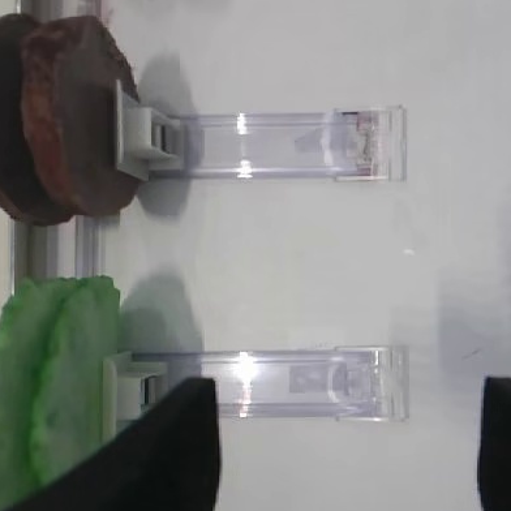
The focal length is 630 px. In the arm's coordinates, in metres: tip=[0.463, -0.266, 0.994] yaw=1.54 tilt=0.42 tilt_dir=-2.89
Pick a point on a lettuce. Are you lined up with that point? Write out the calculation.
Lettuce: pixel (41, 389)
Where the gripper would land: (396, 346)
Error right in the image ≈ -0.130 m
Error up in the image ≈ -0.011 m
Image right, in the arm's axes = (cos(yaw), sin(yaw)) = (cos(1.54), sin(1.54)) = (0.031, 1.000)
Image up, in the arm's axes = (-sin(yaw), cos(yaw)) = (-1.000, 0.031)
Move = error right × image right + error up × image up = -0.130 × (0.031, 1.000) + (-0.011) × (-1.000, 0.031) = (0.007, -0.130) m
Goal = tip + move = (0.463, -0.266) + (0.007, -0.130) = (0.470, -0.396) m
Distance to move = √(0.007² + (-0.130)²) = 0.130 m
Lined up (within 0.02 m)? 0.130 ≥ 0.02, so no
